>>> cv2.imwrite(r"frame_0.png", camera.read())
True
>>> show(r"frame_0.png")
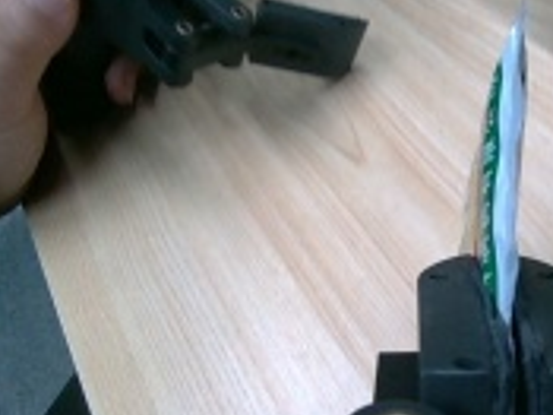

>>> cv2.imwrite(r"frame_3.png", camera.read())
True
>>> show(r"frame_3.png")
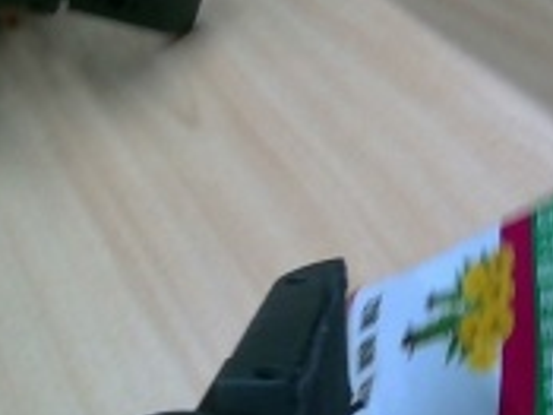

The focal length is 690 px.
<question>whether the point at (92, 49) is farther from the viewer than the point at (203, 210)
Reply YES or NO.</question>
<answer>YES</answer>
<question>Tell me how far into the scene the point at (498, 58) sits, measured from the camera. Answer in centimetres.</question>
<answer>That's 18.8 centimetres.</answer>
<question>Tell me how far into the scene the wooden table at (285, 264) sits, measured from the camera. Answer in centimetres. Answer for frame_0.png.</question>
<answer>Close to 23.2 centimetres.</answer>
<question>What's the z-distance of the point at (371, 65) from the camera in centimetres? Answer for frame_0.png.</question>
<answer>It's roughly 26.3 centimetres from the lens.</answer>
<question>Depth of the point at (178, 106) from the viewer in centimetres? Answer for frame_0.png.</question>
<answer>I'd say 31.0 centimetres.</answer>
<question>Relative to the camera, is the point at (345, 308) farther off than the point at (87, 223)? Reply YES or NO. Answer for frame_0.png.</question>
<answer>NO</answer>
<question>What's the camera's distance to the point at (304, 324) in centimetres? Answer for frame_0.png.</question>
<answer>The depth is 21.5 centimetres.</answer>
